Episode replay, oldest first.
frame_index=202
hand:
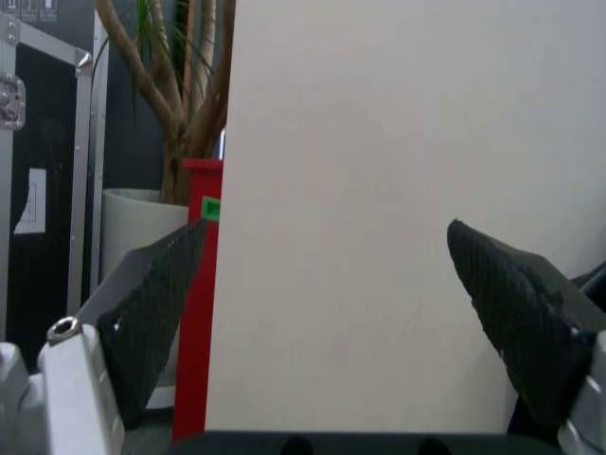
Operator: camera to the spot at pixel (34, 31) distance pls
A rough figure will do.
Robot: 25 inches
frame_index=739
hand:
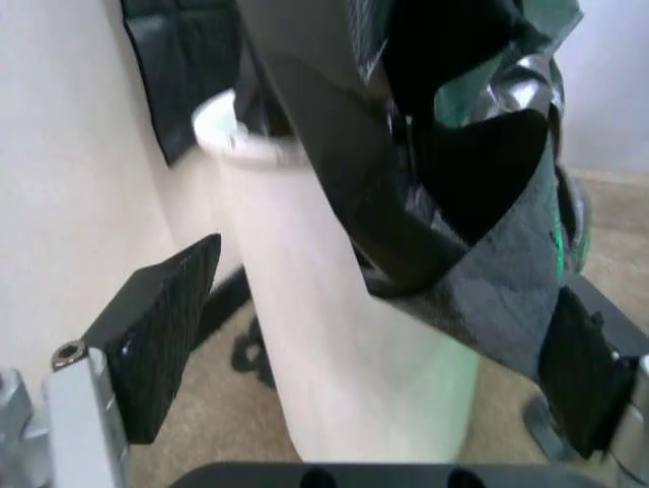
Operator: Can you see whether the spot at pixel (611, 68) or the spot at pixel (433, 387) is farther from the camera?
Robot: the spot at pixel (611, 68)
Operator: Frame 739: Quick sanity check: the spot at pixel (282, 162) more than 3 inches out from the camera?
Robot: yes
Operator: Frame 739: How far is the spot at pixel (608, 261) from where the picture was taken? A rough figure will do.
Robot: 20 inches
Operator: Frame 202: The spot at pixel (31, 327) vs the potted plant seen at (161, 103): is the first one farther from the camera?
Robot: no
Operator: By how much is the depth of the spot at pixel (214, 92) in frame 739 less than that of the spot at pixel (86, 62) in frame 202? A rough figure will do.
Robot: 13 inches
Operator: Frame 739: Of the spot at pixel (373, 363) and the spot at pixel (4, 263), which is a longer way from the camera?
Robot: the spot at pixel (4, 263)
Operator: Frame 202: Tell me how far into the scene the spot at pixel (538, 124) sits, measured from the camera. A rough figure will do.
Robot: 16 inches
